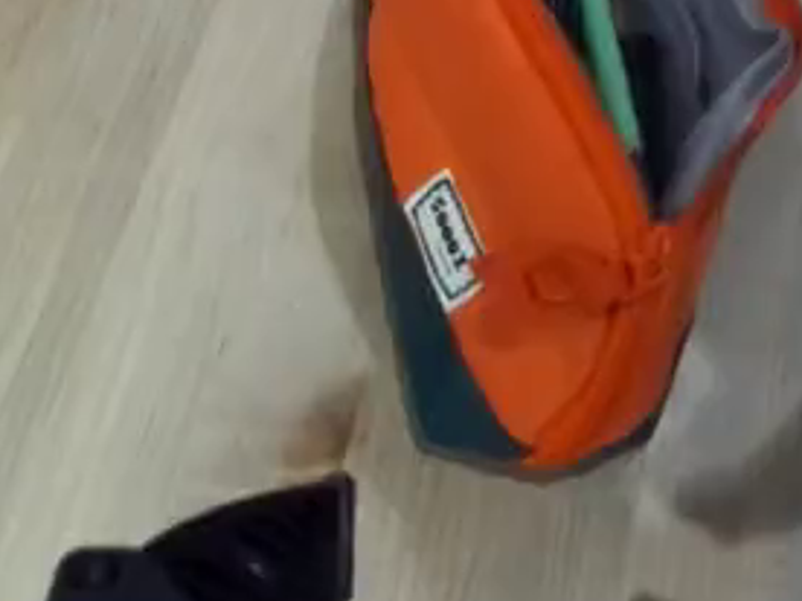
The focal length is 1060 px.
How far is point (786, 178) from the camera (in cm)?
37.7
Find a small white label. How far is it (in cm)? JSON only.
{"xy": [437, 210], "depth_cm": 30.7}
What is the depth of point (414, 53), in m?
0.303
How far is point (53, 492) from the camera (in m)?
0.319
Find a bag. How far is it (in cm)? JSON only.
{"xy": [547, 230], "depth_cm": 27.2}
